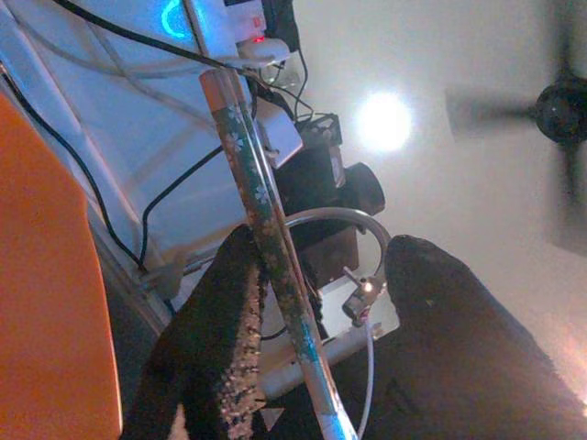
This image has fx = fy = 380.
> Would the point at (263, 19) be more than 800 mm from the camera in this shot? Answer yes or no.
No.
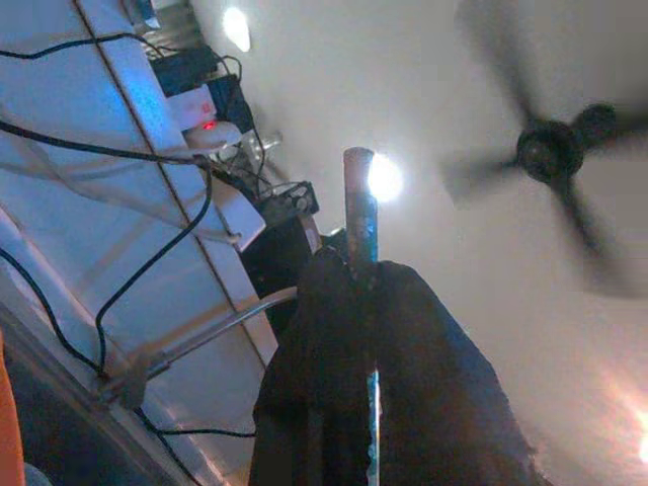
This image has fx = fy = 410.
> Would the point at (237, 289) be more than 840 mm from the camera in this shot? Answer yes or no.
No.
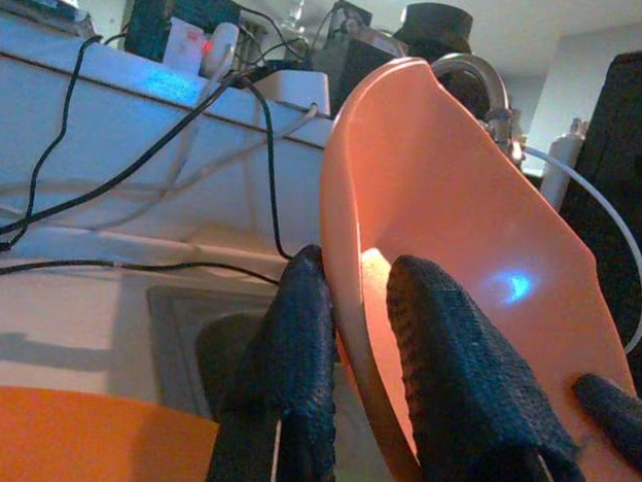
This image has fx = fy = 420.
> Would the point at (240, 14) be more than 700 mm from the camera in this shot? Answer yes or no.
No.
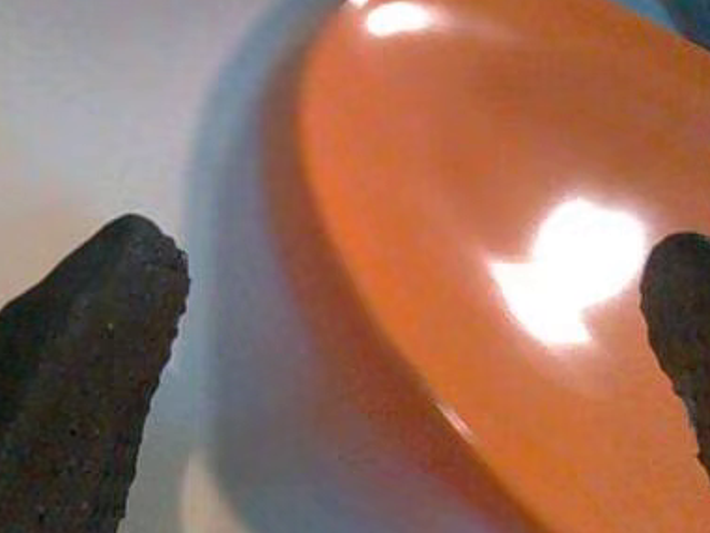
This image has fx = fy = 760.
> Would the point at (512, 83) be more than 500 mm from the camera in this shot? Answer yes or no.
No.
